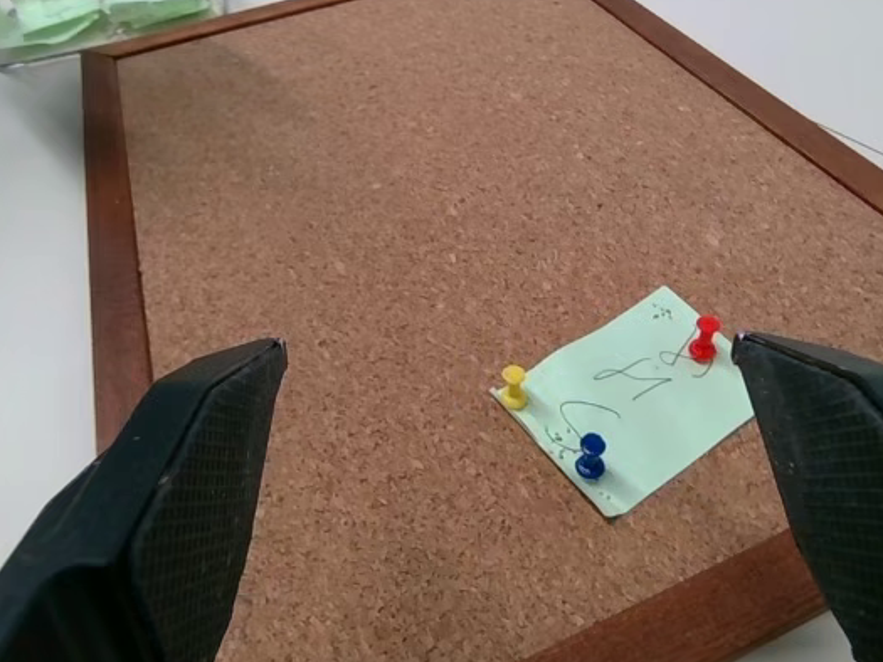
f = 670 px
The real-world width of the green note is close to 5.0 cm.
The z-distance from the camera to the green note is 19.4 cm.
